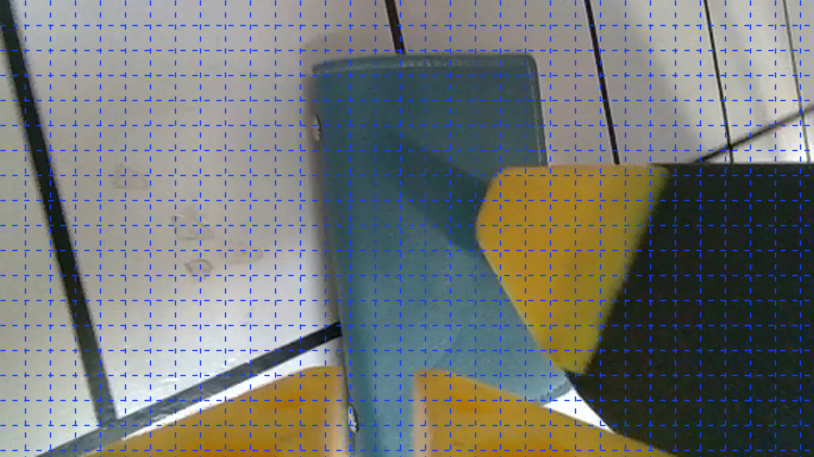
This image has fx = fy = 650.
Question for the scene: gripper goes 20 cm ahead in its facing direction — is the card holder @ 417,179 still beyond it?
No
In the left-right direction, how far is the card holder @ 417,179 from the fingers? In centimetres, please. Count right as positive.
1.2
